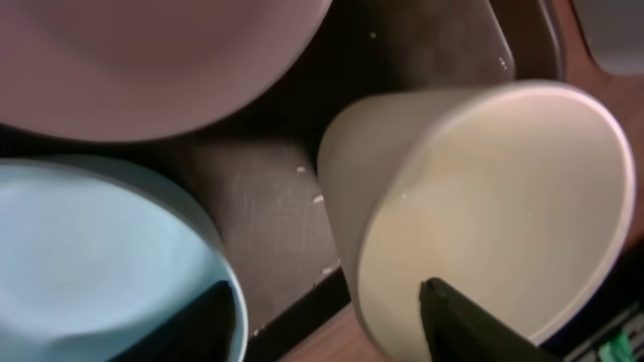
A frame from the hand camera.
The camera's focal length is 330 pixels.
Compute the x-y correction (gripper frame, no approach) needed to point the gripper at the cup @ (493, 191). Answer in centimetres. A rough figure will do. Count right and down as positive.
6, -2
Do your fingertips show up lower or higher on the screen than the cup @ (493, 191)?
lower
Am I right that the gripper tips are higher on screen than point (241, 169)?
no
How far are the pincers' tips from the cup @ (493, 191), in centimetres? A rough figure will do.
7
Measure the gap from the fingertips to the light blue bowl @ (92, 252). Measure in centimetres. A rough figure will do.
10
